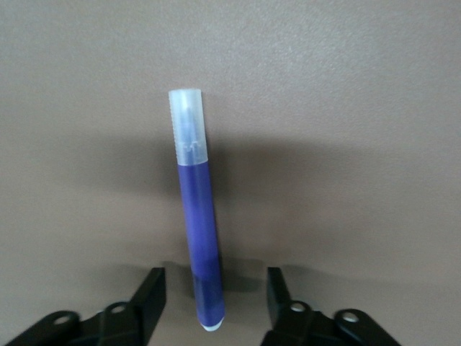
The depth of the purple pen is 12.8 cm.
To grasp the purple pen, the gripper must open about 1.4 cm.
Along its longest axis, the purple pen measures 13.1 cm.
